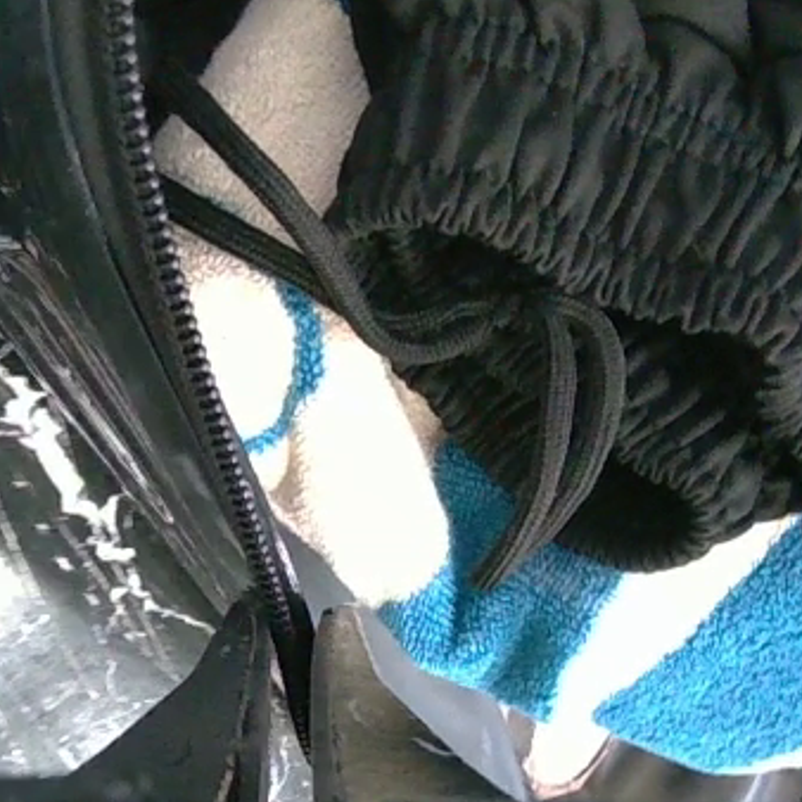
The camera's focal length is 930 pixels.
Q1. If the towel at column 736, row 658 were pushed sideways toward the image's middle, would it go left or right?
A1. left

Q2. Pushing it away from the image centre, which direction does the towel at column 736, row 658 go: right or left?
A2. right

